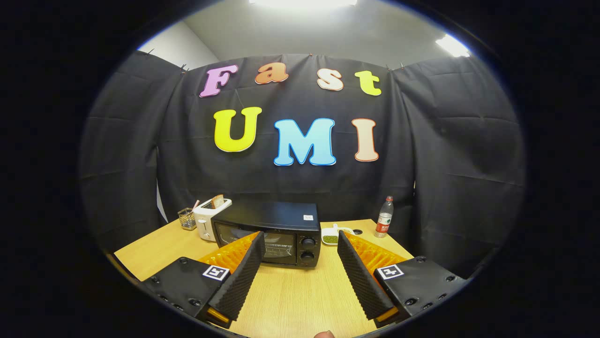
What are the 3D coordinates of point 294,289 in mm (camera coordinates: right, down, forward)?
(-26, 353, 300)

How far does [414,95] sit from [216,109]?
4.658 feet

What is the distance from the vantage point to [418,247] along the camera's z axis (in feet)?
2.105

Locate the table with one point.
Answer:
(290, 301)

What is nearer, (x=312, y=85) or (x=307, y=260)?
(x=307, y=260)

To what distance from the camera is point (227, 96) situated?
0.870 m

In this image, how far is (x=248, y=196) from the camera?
2.982 ft

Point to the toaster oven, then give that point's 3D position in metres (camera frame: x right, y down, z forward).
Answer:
(271, 232), at (-0.088, 0.179, 0.386)

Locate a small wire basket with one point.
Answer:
[186,218]

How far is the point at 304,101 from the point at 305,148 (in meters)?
0.368

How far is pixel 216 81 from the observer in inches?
33.80

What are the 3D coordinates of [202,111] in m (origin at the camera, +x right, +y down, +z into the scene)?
(-0.746, -0.538, 0.860)

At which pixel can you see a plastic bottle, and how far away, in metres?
(384,217), 0.592 metres

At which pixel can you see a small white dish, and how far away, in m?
[333,233], 0.619 m

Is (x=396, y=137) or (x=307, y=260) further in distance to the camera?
(x=396, y=137)

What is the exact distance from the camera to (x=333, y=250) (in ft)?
1.616

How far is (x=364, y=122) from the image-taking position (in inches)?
36.18

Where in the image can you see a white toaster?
[209, 218]

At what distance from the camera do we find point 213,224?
401 mm

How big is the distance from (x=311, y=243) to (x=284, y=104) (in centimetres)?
91.3

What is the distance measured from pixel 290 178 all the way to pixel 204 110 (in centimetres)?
87.2

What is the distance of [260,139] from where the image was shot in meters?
0.899
